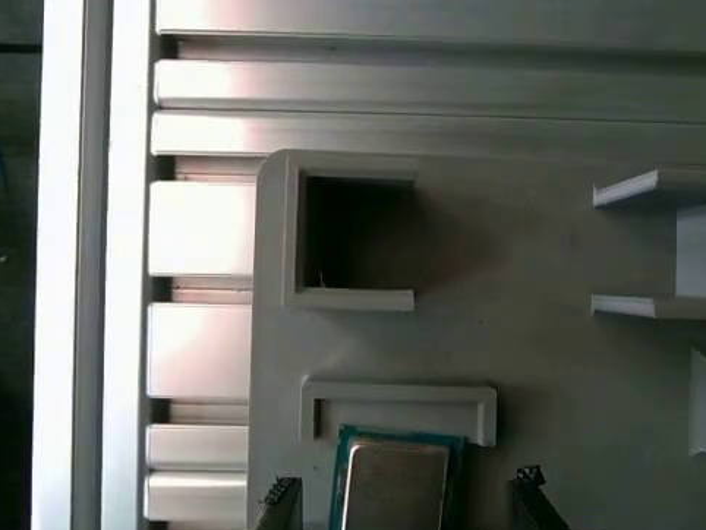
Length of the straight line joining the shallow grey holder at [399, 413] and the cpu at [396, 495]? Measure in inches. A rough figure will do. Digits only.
1
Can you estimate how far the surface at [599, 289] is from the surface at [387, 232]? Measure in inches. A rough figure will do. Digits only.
3
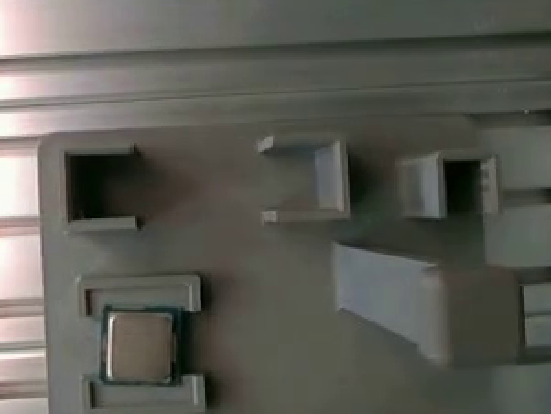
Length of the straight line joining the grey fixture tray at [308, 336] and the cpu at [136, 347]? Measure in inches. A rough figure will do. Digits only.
3
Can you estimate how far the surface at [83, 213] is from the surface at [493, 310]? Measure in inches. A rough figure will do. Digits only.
7
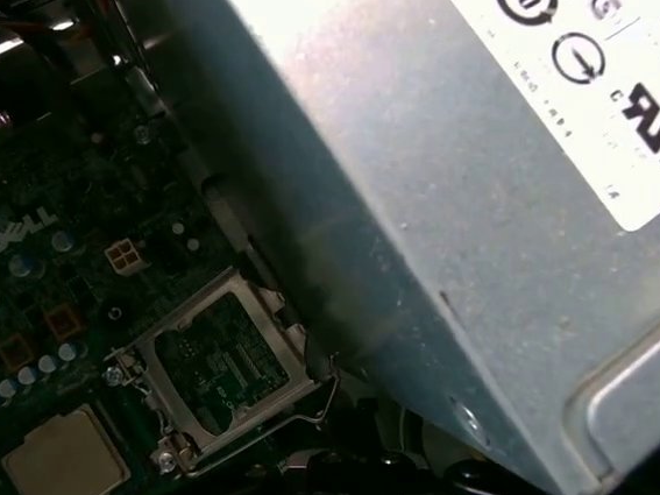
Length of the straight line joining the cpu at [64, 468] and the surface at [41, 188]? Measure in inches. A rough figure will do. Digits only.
4
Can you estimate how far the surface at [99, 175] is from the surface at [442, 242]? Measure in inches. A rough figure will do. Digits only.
7
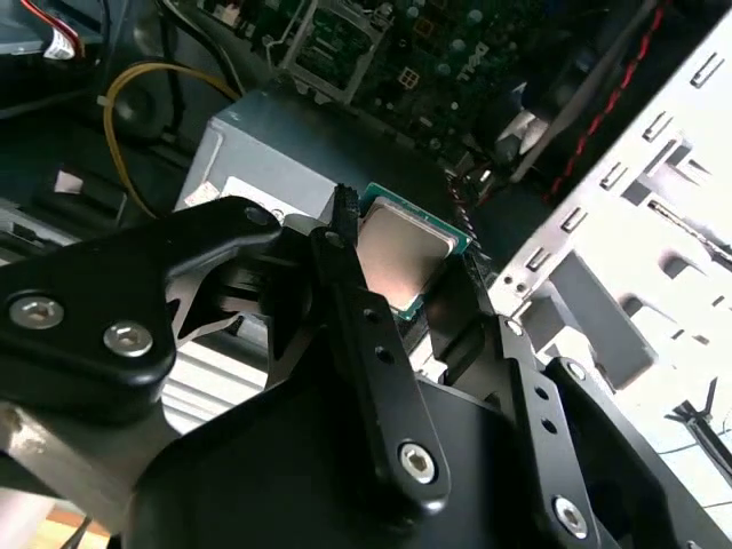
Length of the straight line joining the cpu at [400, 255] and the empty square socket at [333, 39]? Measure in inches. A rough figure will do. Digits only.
8
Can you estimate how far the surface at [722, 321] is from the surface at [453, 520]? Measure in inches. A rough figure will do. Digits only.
19
